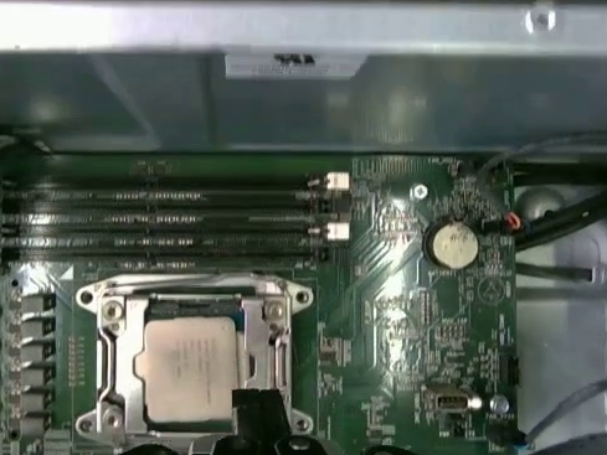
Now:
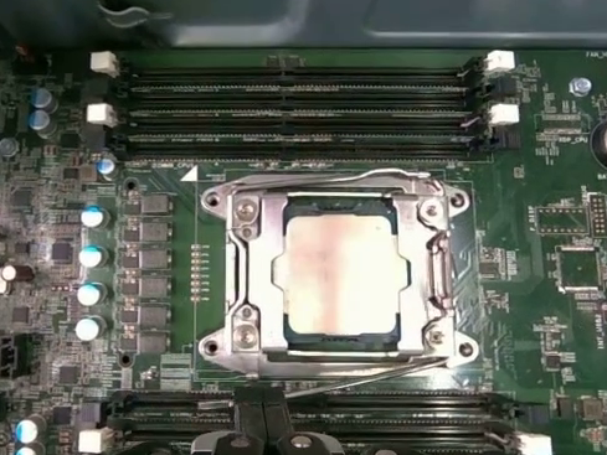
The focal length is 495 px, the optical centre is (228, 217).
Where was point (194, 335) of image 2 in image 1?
[72, 414]
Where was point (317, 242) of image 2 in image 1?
[171, 341]
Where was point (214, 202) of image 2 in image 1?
[87, 300]
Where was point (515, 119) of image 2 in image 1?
[346, 235]
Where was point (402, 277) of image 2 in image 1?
[246, 369]
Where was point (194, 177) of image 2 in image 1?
[70, 276]
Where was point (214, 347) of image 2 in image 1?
[89, 424]
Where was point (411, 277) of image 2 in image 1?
[254, 369]
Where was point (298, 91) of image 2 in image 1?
[162, 199]
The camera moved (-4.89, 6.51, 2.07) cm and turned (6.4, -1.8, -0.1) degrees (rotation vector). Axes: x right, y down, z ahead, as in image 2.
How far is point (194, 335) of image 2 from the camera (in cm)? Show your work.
In image 1: (72, 414)
Lens distortion: small
Without the rotation = (72, 414) rotated by (-6.4, 1.8, 0.1) degrees = (81, 479)
Parallax in y = 479 - 335 = 144 px
Pixels from centre = 479 - 217 = 262 px
Depth = (focal length * move down - pixels from centre * move ahead) / parallax = (495 * 6.51 - 262 * 2.07) / 144 = (3222.45 - 542.34) / 144 = 2680.11 / 144 = 18.6 cm
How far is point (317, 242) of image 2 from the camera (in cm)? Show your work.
In image 1: (171, 341)
Lens distortion: small
Without the rotation = (171, 341) rotated by (-6.4, 1.8, 0.1) degrees = (185, 401)
Parallax in y = 401 - 242 = 159 px
Pixels from centre = 401 - 217 = 184 px
Depth = (focal length * move down - pixels from centre * move ahead) / parallax = (495 * 6.51 - 184 * 2.07) / 159 = (3222.45 - 380.88) / 159 = 2841.57 / 159 = 17.9 cm
